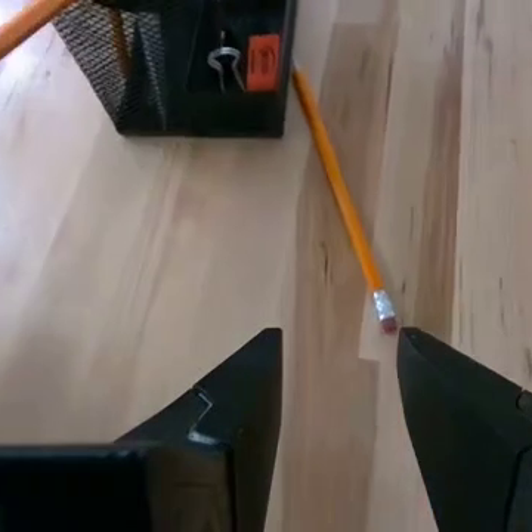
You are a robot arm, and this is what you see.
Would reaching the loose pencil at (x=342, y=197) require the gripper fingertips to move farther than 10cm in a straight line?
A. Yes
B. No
A
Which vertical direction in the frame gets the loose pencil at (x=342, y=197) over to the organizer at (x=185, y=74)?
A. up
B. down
A
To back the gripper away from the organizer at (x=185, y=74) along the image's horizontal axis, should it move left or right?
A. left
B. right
B
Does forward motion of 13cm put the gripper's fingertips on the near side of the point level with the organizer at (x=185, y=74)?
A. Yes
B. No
A
